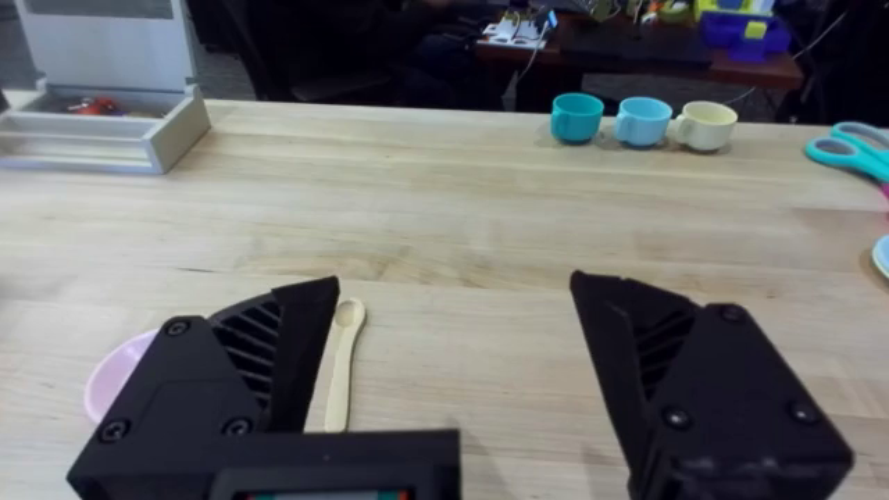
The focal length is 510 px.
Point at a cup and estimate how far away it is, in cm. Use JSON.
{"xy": [646, 113], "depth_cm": 59.7}
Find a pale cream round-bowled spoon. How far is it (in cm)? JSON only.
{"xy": [350, 318], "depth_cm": 37.2}
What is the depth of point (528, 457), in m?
0.295
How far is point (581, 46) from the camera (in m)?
1.102
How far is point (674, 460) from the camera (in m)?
0.098
